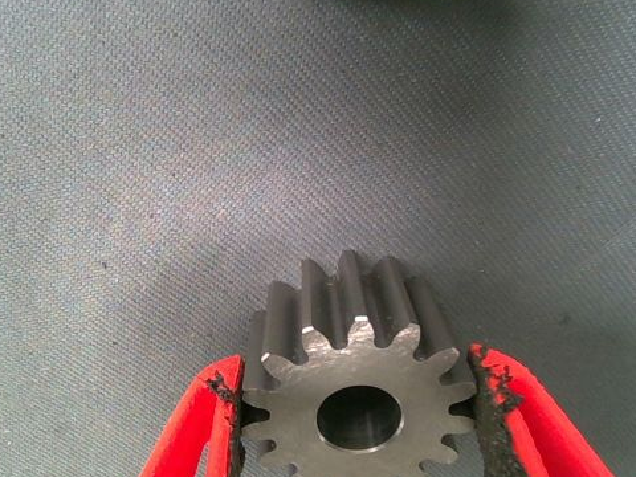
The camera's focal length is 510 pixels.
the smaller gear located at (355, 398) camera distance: 9.5 cm
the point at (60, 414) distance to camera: 12.2 cm
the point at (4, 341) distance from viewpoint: 11.2 cm
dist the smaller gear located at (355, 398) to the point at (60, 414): 7.5 cm
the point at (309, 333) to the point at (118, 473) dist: 8.5 cm
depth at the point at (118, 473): 13.0 cm
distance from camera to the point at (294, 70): 9.2 cm
